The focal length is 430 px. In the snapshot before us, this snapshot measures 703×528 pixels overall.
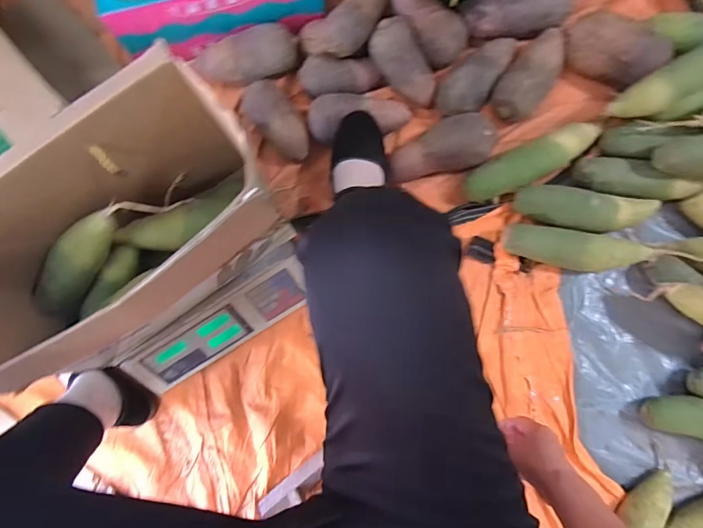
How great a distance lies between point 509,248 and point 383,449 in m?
0.47

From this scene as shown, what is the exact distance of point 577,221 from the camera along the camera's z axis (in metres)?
0.69

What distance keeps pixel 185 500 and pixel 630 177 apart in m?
0.89

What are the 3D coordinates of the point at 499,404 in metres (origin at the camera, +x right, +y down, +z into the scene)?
(0.238, 0.232, 0.701)

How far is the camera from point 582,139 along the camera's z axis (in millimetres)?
700

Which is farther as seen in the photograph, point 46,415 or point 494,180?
point 494,180

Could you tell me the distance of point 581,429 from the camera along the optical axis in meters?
0.69

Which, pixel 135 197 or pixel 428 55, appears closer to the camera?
pixel 135 197

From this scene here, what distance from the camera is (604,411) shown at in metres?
0.70

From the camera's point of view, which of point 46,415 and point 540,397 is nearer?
point 46,415

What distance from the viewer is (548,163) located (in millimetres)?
702

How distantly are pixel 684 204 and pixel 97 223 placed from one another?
32.55 inches

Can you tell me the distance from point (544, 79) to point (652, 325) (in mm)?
435

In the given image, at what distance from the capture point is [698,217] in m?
0.71

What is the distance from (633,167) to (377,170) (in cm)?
37.9

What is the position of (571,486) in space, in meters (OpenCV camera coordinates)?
(0.222, 0.230, 0.439)

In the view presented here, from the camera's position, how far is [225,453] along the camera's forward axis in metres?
0.69

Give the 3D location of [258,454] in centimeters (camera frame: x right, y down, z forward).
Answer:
(-16.1, 32.9, 68.6)

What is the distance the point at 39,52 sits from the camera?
29.86 inches

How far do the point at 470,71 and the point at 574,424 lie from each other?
1.838 feet

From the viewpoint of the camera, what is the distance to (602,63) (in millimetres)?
718
